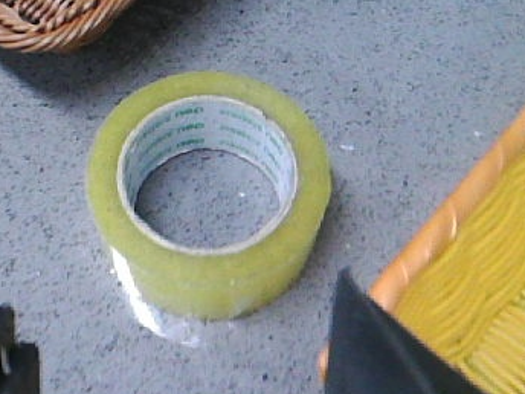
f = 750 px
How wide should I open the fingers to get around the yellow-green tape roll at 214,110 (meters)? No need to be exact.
0.11
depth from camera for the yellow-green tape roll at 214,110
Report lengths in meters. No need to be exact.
0.37
